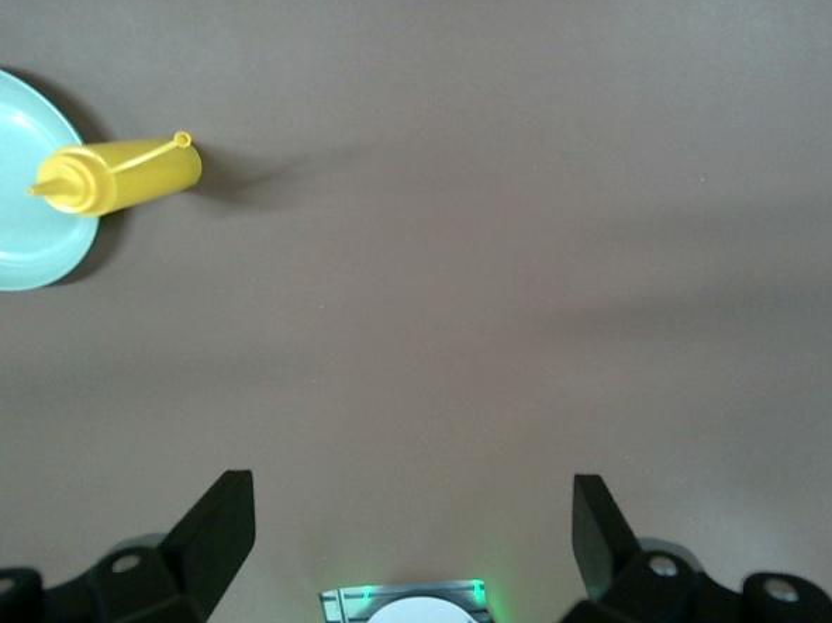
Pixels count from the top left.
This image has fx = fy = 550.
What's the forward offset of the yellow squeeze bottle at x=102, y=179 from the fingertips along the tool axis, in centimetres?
20.2 centimetres.
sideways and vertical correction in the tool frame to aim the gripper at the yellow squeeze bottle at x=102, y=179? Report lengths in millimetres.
The in-plane displacement from the gripper axis to the yellow squeeze bottle at x=102, y=179 amounts to 216 millimetres left and 108 millimetres up.
